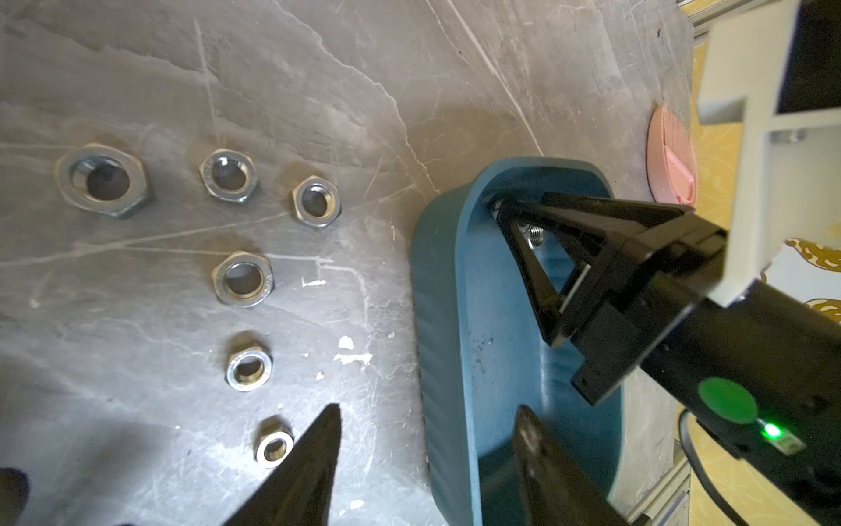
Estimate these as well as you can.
If the small nut located at column 316, row 200 were pushed farther away from the gripper in the camera view, which side of the gripper would it end up on, left or right?
=> Left
Sorting by position in the frame with the lowest in the image listed first, which of the small nut located at column 316, row 200 or the hex nut located at column 249, row 362 comes first?
=> The hex nut
